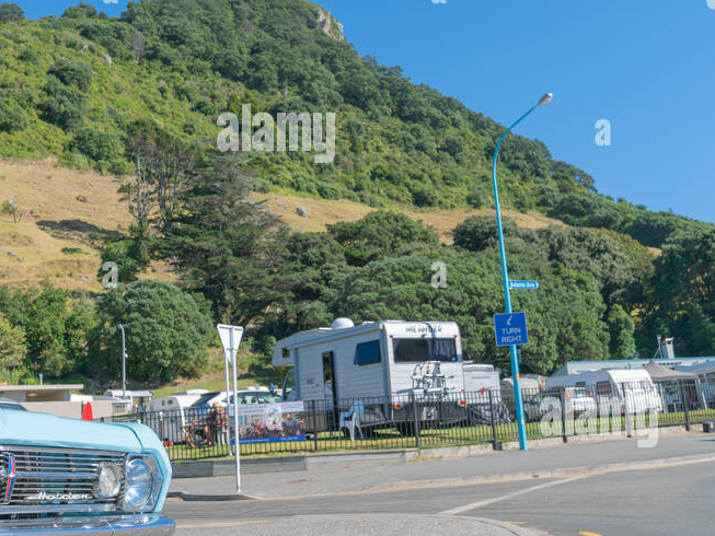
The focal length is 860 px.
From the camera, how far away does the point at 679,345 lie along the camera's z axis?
77047mm

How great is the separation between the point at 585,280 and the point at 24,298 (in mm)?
44835

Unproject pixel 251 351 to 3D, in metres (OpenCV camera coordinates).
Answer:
(-7.82, 6.02, 62.89)

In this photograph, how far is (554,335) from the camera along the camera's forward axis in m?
55.7

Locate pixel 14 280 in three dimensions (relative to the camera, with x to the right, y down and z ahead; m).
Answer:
(-24.61, 0.94, 60.01)

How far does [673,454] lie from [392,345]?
10.4 meters

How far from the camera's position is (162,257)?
6749 cm

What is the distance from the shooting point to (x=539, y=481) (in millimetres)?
14163

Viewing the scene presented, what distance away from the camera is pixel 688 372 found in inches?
1563

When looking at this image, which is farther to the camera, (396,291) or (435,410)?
(396,291)

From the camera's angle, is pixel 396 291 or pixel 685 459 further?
pixel 396 291

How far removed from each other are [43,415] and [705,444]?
18.5 metres

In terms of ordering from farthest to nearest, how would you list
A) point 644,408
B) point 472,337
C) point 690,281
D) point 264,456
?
point 690,281
point 472,337
point 644,408
point 264,456

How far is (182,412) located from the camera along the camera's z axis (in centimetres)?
2534

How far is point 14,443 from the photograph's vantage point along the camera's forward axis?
130 inches

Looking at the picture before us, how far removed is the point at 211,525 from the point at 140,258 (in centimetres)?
6163

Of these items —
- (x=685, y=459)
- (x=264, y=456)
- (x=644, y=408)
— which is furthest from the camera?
(x=644, y=408)

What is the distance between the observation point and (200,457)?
21.7 m

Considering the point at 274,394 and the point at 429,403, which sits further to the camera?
the point at 274,394

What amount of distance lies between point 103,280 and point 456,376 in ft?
138

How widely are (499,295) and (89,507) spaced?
53.2 m

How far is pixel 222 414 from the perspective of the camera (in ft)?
83.3

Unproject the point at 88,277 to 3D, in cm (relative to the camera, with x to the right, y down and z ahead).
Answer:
(-2059, 72, 6432)
